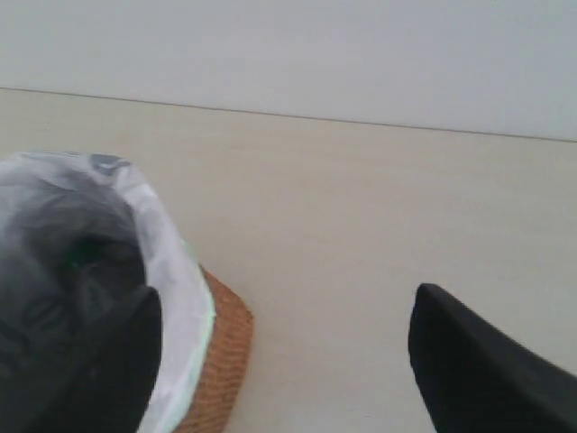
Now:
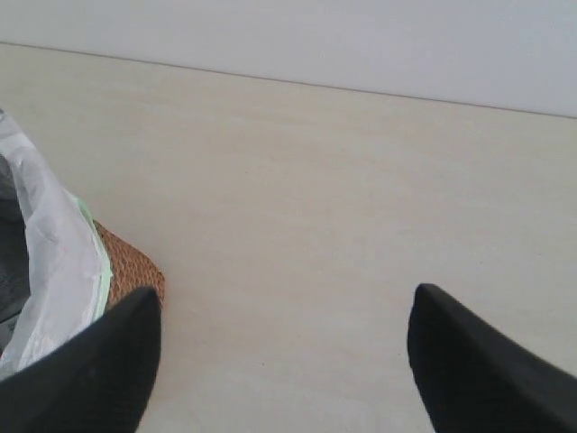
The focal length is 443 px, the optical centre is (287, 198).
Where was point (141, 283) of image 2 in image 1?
[234, 322]
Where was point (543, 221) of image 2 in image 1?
out of view
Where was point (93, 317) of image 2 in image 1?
[198, 355]
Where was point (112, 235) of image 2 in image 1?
[211, 276]
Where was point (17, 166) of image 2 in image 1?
[141, 213]
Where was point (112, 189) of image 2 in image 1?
[206, 230]
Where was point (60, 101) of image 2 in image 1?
[163, 149]
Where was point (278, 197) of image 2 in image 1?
[364, 240]
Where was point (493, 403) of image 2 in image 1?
on the gripper
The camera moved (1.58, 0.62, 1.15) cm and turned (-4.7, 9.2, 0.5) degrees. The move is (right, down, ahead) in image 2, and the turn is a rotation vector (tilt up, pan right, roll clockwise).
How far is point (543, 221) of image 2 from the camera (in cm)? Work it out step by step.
Match in image 1: out of view, so can't triangulate
Estimated depth ≈ 46.0 cm
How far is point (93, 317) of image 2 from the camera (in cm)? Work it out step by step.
Match in image 1: (198, 355)
Lens distortion: small
Corrected for the turn = (198, 355) rotated by (4.7, -9.2, -0.5) degrees = (125, 322)
Parallax in x = 125 - 93 = 32 px
Pixels from centre = 125 - 287 = -162 px
Depth = (focal length · move right - pixels from centre · move ahead) / parallax = (443 · 1.58 - (-162) · 1.15) / 32 = (699.94 - (-186.3)) / 32 = 886.24 / 32 = 27.7 cm
